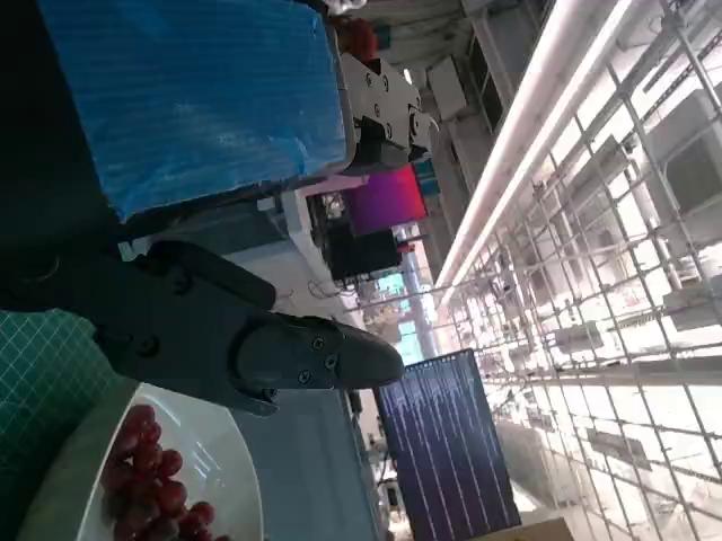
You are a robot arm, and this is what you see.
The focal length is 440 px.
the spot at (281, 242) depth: 5.8 feet
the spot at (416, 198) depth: 6.4 feet
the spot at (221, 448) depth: 1.3 feet
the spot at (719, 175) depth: 8.5 feet
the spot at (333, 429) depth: 3.6 feet
